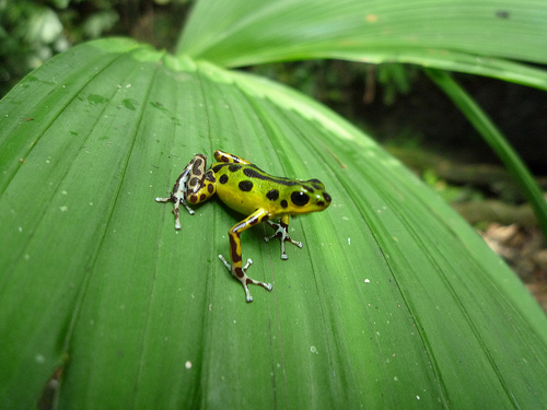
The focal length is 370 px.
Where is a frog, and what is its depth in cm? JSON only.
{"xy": [245, 202], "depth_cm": 4.7}
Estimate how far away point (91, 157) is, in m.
0.039
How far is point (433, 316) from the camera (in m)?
0.042
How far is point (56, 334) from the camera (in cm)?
3.0
